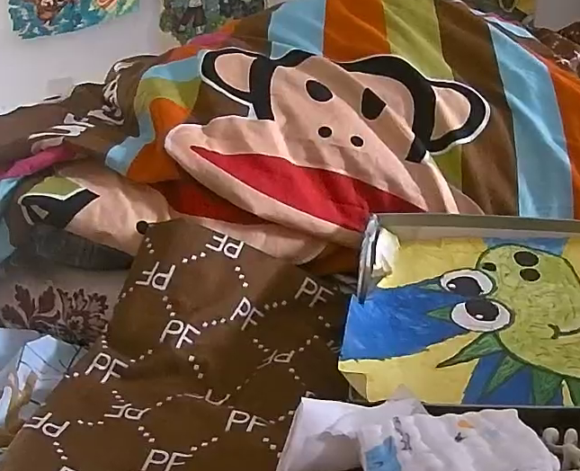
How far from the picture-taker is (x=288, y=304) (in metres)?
0.672

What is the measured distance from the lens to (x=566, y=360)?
21.79 inches

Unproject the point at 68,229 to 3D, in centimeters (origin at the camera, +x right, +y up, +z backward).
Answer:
(-23.3, 1.1, -67.9)

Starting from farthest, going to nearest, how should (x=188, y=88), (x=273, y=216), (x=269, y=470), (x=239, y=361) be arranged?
1. (x=188, y=88)
2. (x=273, y=216)
3. (x=239, y=361)
4. (x=269, y=470)

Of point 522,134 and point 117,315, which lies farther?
point 522,134

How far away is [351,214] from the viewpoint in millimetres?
713

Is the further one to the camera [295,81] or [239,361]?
[295,81]

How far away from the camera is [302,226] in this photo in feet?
2.279

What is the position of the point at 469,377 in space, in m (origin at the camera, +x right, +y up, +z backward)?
(0.154, -0.121, -0.553)

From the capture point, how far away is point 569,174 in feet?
2.314

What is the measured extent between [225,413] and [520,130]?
0.472m

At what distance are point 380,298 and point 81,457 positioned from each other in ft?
1.053

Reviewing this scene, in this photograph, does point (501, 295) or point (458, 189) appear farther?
point (458, 189)

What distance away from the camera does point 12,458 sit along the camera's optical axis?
434 millimetres

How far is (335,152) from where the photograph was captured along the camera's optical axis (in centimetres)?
71.9

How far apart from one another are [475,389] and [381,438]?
0.147 meters

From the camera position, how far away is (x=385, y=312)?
62.6cm

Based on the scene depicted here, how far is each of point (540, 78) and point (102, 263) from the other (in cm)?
56.9

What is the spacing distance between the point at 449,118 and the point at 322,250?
0.716ft

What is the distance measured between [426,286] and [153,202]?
29.6 cm

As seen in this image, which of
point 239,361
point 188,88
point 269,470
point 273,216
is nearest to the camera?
point 269,470

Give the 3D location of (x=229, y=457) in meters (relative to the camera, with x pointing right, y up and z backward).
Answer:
(-0.046, -0.157, -0.464)

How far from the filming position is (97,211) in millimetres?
677
